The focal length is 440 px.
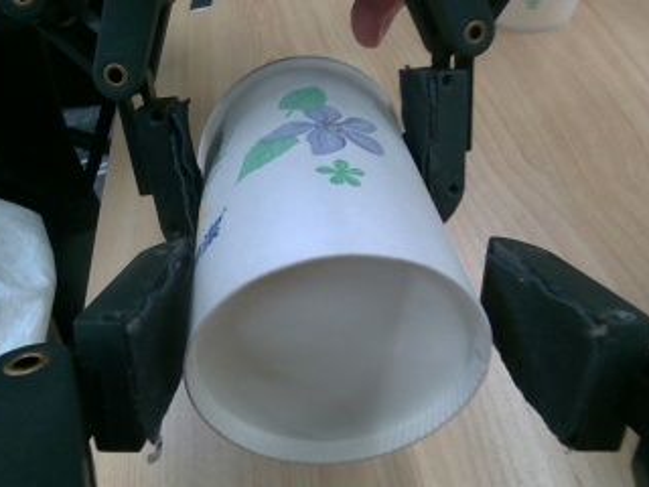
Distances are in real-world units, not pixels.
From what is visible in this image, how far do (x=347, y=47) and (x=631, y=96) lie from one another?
182 millimetres

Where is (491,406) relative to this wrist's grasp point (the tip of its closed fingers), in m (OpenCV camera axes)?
(0.063, 0.059, 0.066)

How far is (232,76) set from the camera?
0.33 metres

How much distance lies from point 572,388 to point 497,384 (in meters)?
0.12

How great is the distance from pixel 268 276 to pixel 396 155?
0.04 meters

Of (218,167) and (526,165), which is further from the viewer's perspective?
(526,165)

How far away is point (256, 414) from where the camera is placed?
0.10 metres

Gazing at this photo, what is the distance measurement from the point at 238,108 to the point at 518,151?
0.621ft

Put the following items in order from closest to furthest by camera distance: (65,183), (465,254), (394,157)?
(394,157) < (465,254) < (65,183)

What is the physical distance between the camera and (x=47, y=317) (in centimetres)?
23.3

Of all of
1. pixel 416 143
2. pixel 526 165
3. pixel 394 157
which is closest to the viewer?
pixel 394 157

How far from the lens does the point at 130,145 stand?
0.11 meters

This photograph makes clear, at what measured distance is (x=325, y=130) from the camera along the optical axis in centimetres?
8.7

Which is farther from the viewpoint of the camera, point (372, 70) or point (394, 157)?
point (372, 70)

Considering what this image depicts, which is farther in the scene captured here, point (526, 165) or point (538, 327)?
point (526, 165)

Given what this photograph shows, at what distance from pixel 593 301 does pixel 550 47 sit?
0.28 metres

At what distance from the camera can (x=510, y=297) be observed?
0.09 meters

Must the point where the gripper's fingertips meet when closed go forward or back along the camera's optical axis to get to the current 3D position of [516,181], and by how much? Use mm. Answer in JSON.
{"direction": "forward", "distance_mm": 124}

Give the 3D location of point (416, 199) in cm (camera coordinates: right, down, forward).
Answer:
(1.7, -0.8, 8.1)

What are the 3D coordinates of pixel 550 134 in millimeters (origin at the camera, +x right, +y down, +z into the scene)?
(125, -60, 250)

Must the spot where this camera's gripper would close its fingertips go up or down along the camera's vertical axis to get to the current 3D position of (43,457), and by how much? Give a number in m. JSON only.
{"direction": "down", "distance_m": 0.018}

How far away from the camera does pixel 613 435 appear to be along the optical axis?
0.07m

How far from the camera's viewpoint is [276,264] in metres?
0.06

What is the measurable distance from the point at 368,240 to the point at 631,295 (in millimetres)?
180

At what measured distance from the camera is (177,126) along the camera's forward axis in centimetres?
10.8

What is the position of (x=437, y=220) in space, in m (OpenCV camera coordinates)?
(0.020, -0.004, 0.081)

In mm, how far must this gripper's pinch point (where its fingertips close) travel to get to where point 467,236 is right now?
130
